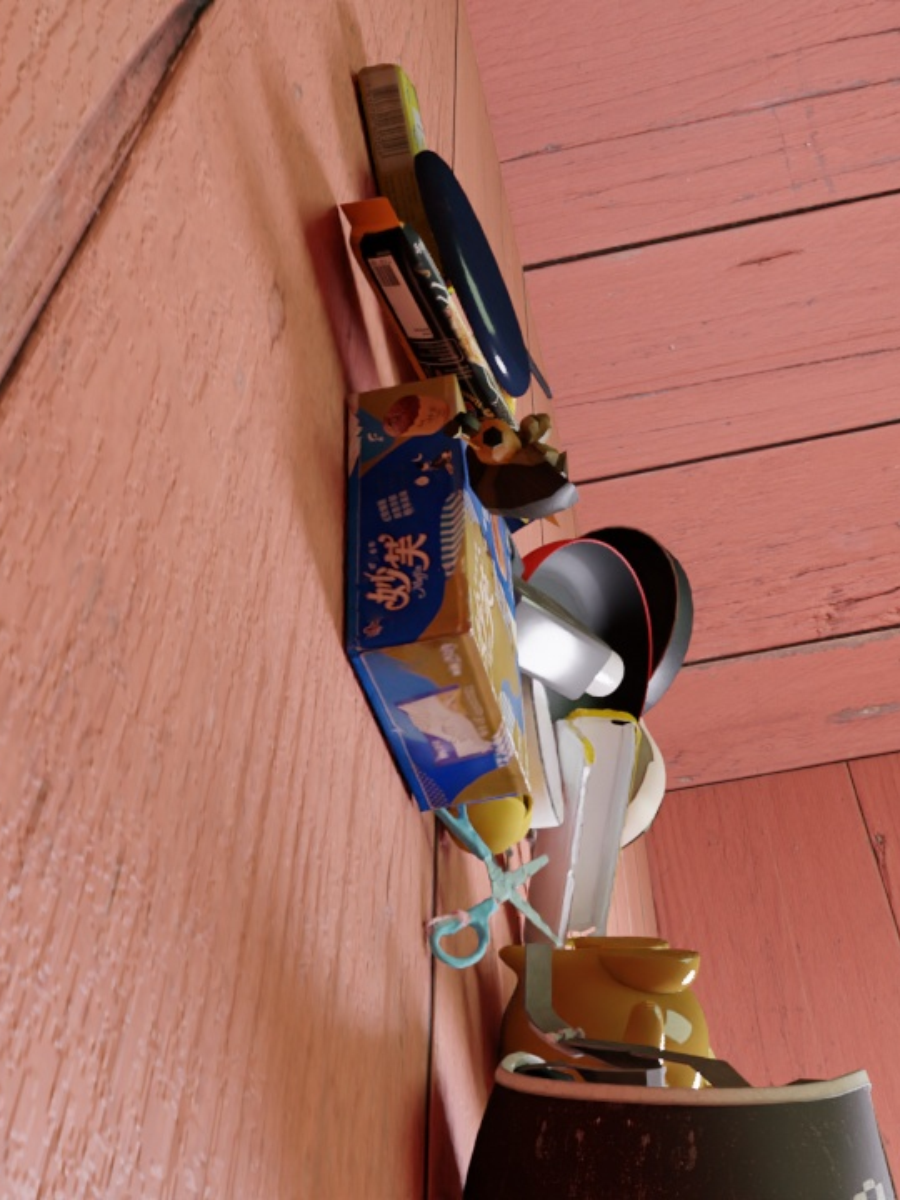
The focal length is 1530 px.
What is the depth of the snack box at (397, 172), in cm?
124.5
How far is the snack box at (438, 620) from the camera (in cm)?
88.9
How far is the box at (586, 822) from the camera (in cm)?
119.9
